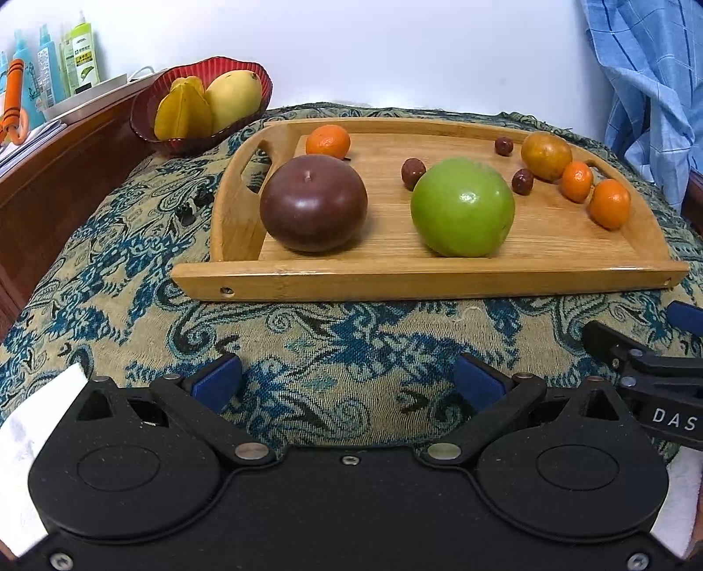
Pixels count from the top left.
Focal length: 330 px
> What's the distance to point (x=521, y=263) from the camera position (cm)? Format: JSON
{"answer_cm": 16.3}
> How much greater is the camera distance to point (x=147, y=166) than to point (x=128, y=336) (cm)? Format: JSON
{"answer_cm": 22.4}
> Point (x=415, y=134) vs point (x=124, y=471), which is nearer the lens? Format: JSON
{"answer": "point (x=124, y=471)"}
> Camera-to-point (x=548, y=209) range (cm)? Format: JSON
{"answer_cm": 24.0}
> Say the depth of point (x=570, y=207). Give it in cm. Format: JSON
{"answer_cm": 24.4}
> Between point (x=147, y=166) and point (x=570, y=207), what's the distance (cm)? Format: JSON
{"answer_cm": 52.4}
